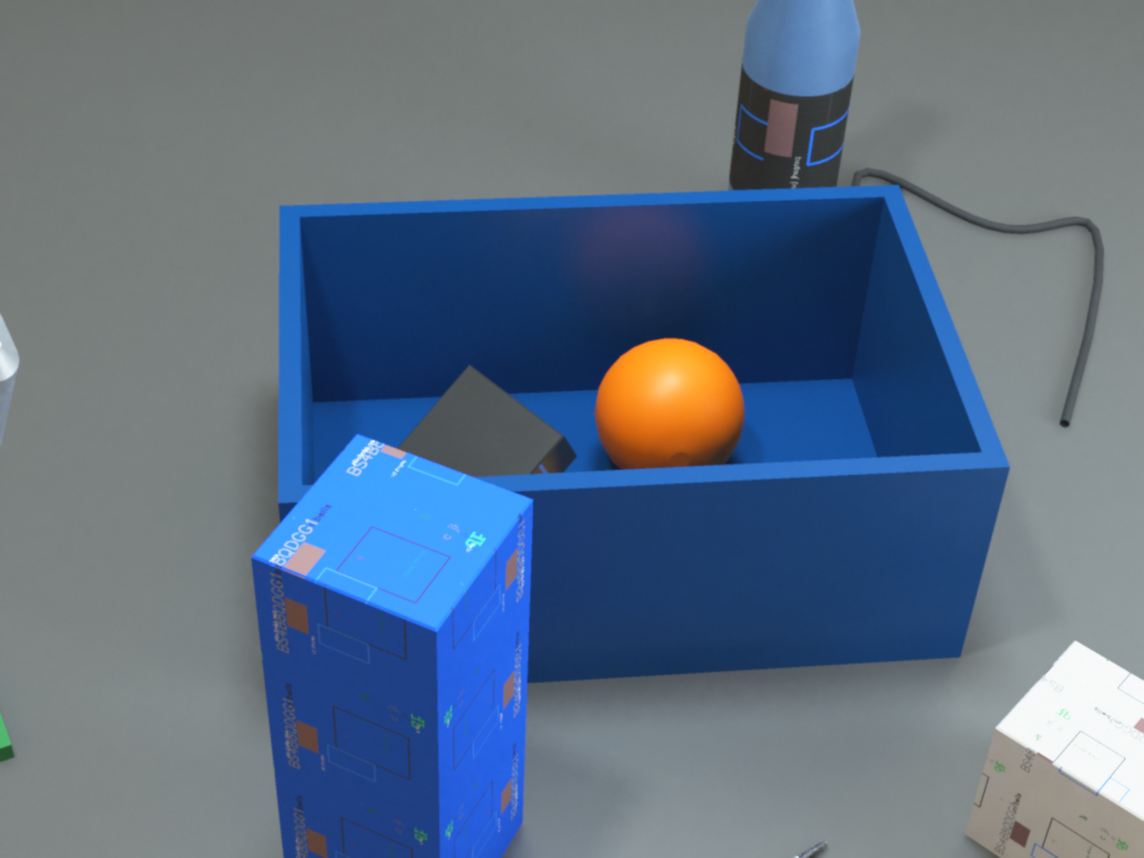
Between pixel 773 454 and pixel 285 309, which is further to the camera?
pixel 773 454

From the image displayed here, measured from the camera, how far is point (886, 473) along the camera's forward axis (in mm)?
797

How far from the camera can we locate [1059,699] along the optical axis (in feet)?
2.542

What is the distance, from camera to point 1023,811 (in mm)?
778

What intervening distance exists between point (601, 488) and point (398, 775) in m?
0.153

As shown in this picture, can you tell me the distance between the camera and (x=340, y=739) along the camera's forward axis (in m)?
0.698

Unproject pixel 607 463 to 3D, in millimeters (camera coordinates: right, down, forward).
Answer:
(18, 17, 965)

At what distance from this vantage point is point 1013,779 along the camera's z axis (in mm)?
772

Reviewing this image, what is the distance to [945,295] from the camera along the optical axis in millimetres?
1080

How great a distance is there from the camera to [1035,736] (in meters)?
0.760

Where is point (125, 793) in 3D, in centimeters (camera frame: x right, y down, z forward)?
(-18.7, 15.2, 81.1)

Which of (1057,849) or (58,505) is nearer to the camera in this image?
(1057,849)

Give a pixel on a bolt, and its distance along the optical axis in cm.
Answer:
[812, 849], 79.8 cm

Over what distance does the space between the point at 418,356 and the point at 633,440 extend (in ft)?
0.430

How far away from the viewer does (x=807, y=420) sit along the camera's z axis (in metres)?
0.994

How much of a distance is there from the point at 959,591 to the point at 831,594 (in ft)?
0.189

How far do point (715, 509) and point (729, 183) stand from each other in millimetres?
331

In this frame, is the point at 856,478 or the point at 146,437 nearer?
the point at 856,478
